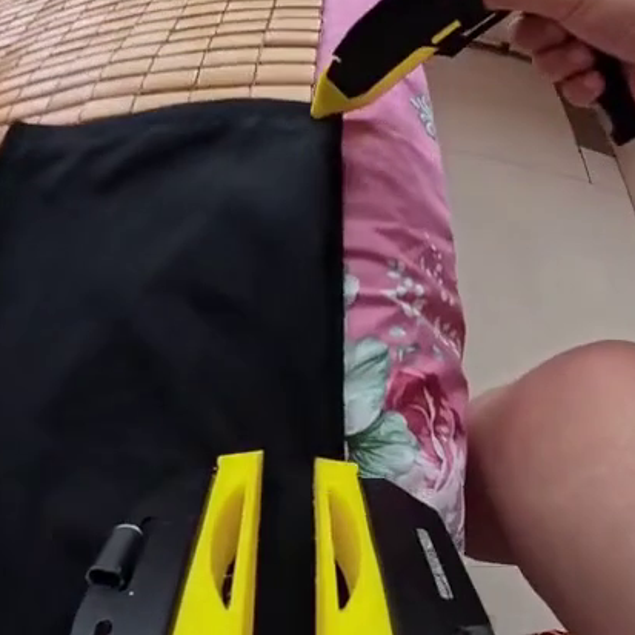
The Euclidean distance from the surface at column 457, row 409 to the surface at column 428, row 440 measures 2.9 cm.
The 3D distance between the surface at column 457, row 331 and the surface at column 285, row 460 comes to 13.2 cm.
The segment joining the surface at column 445, row 355 and the surface at column 231, row 431 has a length of 12.0 cm.
From the viewpoint of this photo, the surface at column 457, row 331 is 25.1 cm away.
The range from the camera to the surface at column 285, row 460 is 17.7 cm.
